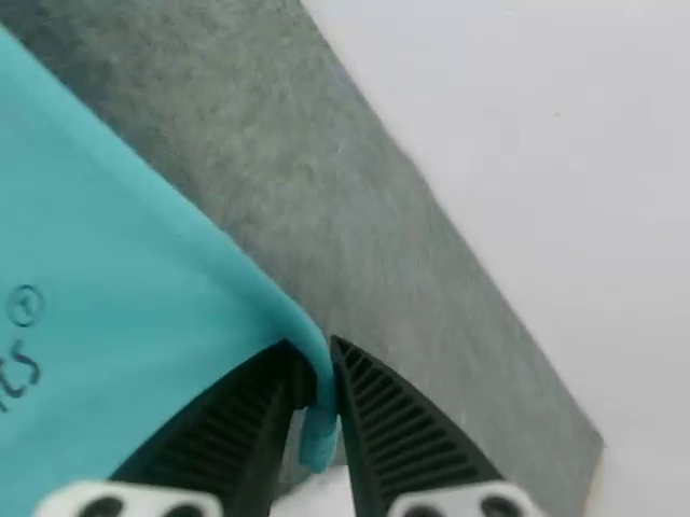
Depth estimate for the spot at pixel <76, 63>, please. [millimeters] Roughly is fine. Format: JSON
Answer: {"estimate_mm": 277}
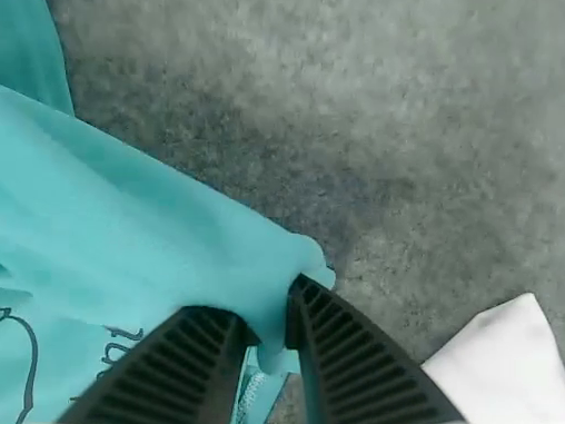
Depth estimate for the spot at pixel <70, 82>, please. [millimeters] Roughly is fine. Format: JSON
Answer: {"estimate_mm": 254}
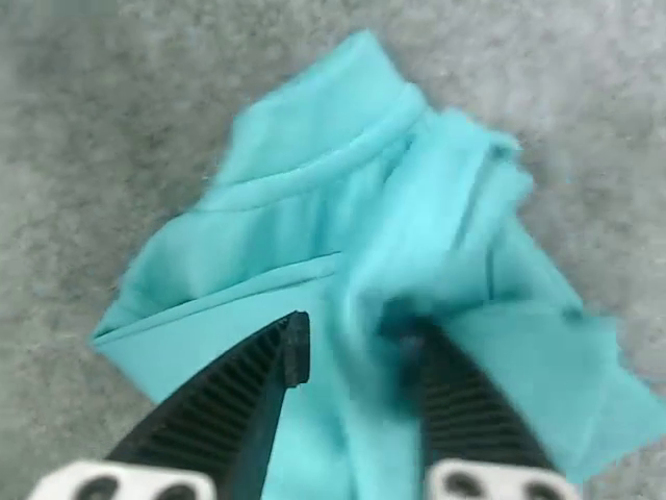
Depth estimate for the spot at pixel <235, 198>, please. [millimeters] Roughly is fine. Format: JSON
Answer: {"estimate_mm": 139}
